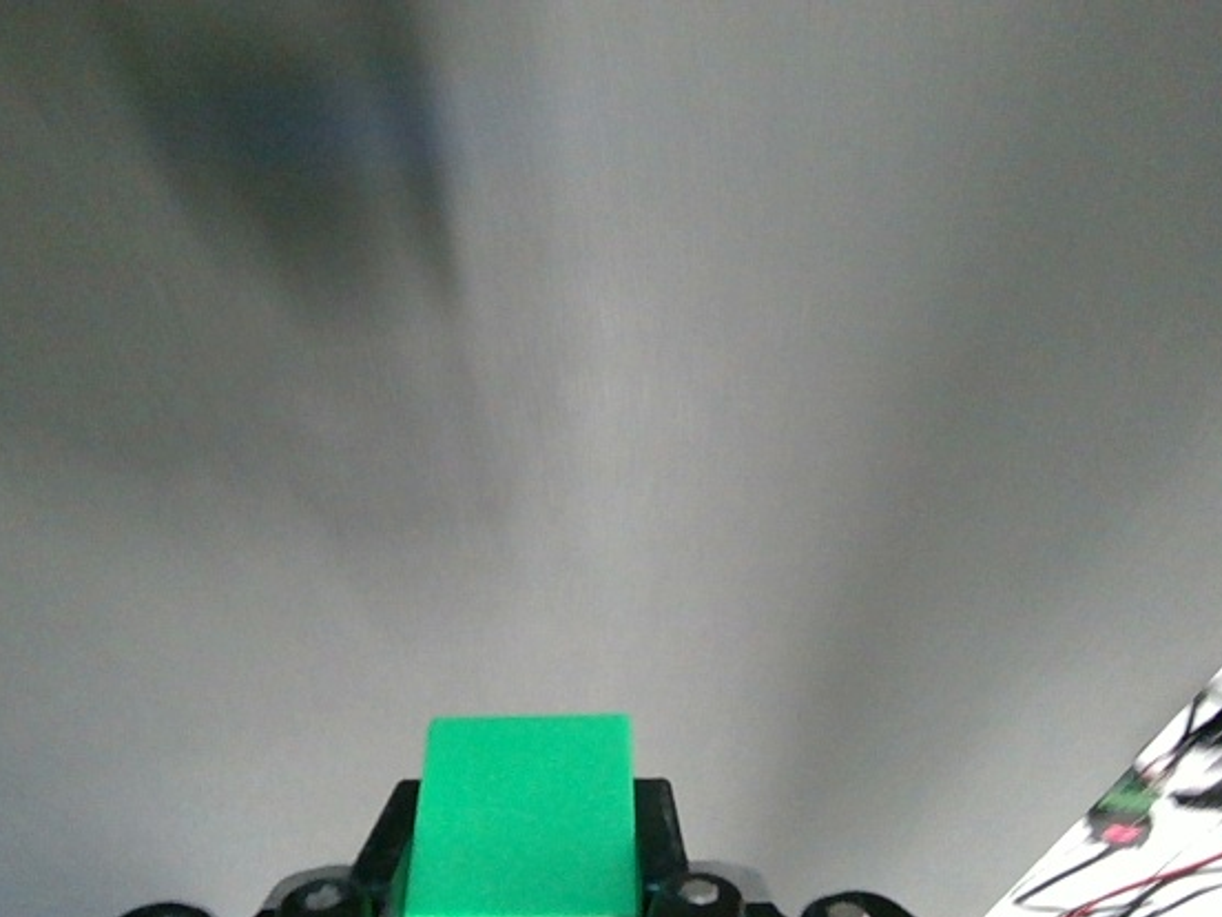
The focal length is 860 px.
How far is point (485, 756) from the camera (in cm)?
14.3
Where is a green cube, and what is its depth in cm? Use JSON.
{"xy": [521, 898], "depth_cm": 12.6}
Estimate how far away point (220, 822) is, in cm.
34.0
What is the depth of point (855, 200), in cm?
18.7
